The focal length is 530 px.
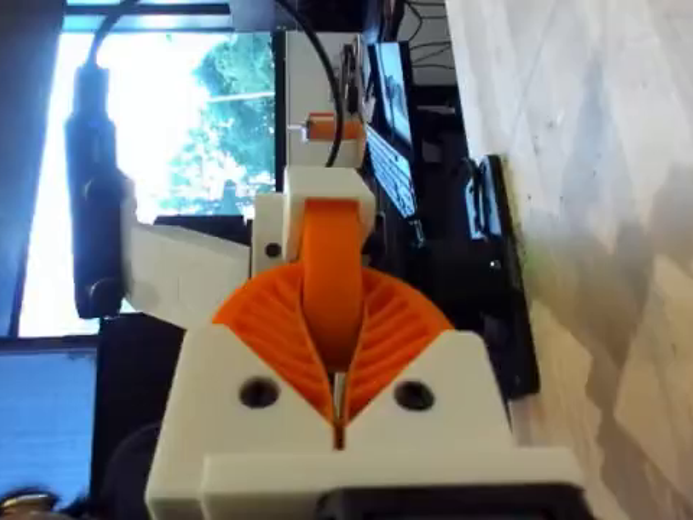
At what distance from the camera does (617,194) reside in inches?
11.37

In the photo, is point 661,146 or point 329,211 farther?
point 661,146

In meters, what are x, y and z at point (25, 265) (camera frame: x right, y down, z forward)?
(-1.523, 0.024, 2.435)

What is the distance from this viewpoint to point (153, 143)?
301.6 centimetres

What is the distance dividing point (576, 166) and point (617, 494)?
0.188m

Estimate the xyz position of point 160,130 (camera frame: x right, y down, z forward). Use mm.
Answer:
(-1089, -759, 3042)

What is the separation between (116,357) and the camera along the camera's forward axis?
182.1 centimetres

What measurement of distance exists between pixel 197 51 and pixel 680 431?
3450 millimetres

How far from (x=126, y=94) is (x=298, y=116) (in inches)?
49.61

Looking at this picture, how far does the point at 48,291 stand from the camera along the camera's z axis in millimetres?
2437

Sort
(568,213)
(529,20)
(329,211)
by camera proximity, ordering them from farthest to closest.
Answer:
(529,20) > (568,213) > (329,211)

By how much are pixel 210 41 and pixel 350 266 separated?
349.8cm

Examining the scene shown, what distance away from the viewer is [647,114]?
0.262 meters

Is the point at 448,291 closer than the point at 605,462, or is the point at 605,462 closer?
the point at 605,462

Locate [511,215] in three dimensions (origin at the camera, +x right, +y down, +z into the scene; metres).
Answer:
(0.132, -0.036, 0.431)

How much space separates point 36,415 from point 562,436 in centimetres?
237.5

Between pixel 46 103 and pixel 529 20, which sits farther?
pixel 46 103

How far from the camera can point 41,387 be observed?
2.205m

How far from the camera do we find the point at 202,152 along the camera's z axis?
3.012 metres

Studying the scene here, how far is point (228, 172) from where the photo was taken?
298.0cm

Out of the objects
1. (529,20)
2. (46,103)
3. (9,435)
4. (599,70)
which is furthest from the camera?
(46,103)

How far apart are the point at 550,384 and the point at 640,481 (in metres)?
0.100

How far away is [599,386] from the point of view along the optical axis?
0.313 meters
